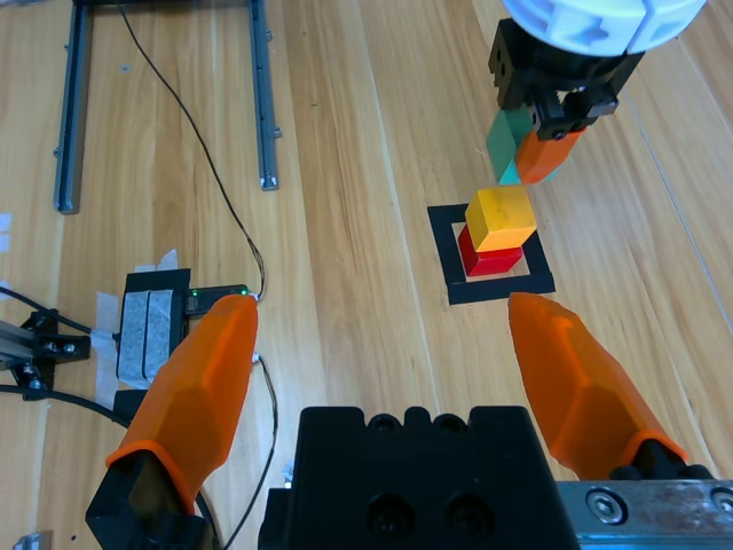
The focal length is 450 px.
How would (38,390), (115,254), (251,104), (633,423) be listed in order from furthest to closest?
(251,104) → (115,254) → (38,390) → (633,423)

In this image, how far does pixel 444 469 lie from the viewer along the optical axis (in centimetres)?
7.2

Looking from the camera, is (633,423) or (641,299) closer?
(633,423)

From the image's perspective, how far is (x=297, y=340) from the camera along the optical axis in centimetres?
38.8

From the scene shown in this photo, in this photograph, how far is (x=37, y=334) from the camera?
0.354 metres

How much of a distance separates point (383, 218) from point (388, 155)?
74 millimetres

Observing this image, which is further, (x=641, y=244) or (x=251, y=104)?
(x=251, y=104)

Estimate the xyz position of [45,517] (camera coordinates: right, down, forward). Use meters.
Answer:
(-0.240, 0.174, 0.332)

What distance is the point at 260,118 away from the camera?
1.476 ft

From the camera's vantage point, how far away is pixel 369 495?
0.068 m

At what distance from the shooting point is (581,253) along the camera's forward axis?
43.1 centimetres

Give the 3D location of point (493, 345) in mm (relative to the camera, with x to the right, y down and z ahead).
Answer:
(112, 54, 396)

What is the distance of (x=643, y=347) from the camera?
0.401m

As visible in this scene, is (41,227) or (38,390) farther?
(41,227)

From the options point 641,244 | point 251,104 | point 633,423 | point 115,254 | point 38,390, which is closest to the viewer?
point 633,423

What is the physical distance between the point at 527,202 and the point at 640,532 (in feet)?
1.037

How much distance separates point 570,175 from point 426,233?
0.558ft

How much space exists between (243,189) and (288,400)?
0.680ft

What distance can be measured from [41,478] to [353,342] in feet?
0.861

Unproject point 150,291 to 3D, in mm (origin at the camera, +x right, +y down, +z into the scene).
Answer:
(-183, 6, 379)

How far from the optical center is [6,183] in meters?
0.426

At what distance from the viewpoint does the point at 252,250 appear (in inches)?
16.37

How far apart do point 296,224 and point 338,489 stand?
375 millimetres
